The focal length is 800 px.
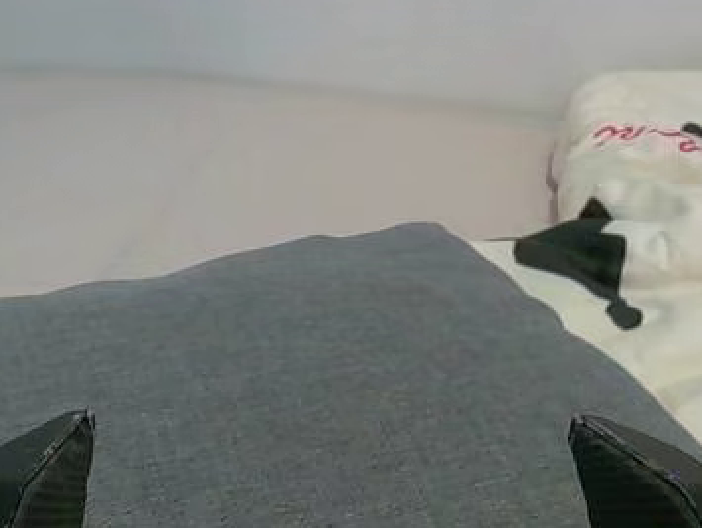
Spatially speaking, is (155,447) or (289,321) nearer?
(155,447)

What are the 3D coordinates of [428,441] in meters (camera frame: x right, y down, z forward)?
(0.020, 0.047, 0.212)

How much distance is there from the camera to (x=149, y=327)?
0.855 ft

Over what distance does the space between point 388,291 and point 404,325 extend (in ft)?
0.08

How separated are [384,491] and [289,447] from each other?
0.094ft

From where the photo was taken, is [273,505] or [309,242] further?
[309,242]

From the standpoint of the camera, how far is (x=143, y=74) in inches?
35.11

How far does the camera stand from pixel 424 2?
2.825 ft

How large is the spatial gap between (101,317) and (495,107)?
689mm

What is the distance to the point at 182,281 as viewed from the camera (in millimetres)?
293

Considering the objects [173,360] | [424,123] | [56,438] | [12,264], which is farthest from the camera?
[424,123]

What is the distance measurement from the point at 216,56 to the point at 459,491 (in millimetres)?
762

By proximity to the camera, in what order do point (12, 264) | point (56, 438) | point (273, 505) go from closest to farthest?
point (56, 438) < point (273, 505) < point (12, 264)

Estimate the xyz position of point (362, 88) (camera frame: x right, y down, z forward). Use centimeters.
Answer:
(1.1, -18.9, 88.7)

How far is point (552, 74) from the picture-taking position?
2.879ft

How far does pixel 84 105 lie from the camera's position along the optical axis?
817 millimetres

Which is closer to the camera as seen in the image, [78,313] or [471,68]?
[78,313]

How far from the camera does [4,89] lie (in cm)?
84.5

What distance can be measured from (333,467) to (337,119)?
0.66 m

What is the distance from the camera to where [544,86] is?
0.88 metres

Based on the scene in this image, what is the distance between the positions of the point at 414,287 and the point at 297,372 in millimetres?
69

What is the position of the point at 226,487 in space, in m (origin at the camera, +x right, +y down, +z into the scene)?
(-0.031, 0.055, 0.193)

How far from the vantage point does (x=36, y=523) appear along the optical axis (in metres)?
0.08
